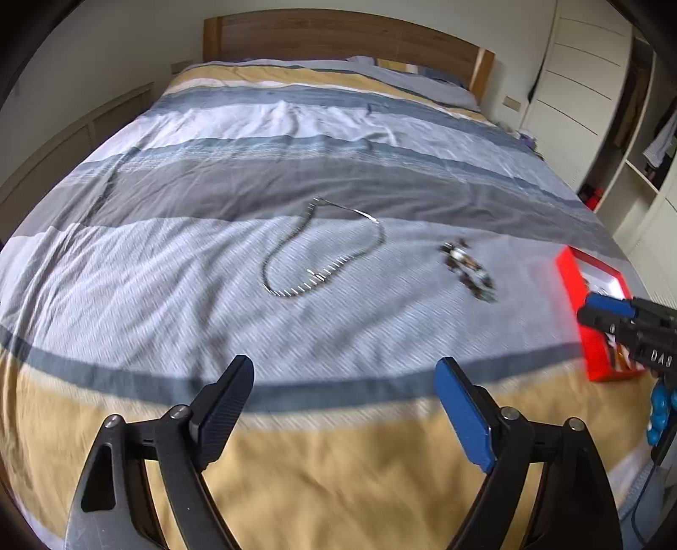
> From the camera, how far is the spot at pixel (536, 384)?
about 18.8 centimeters
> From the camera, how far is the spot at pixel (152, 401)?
about 13.8 centimeters
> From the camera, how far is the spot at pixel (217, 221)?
about 25.9 centimeters
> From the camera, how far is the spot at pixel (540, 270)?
about 29.6 centimeters
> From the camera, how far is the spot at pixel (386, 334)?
about 20.4 centimeters
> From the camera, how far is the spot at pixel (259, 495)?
about 11.8 centimeters
